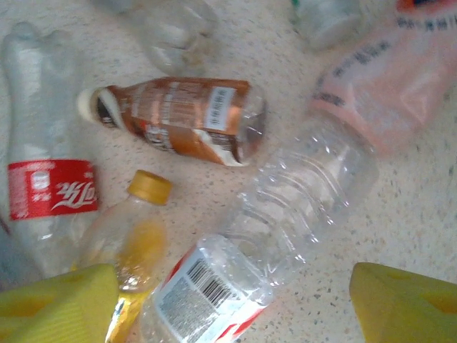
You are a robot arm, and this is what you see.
Which direction in the camera image, right or left, would you advise sending the gripper so it ends up farther from the plastic bottle at pixel (53, 199)?
right
Suppose the picture is rotated 270 degrees counterclockwise. Is the plastic bottle at pixel (53, 199) then in the bottom or top half?
top
